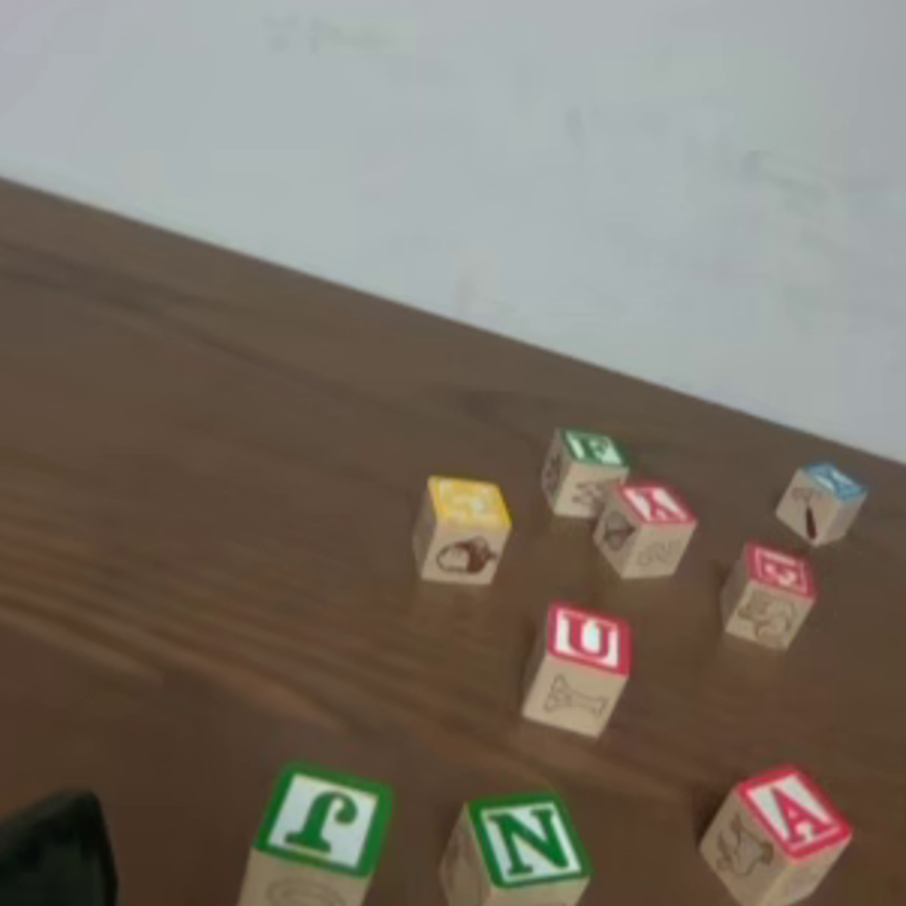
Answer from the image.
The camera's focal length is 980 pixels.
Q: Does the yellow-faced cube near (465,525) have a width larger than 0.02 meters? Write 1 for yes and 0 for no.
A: 1
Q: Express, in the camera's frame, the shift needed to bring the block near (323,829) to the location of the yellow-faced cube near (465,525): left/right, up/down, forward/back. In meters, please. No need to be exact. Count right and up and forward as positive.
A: (+0.02, +0.07, +0.14)
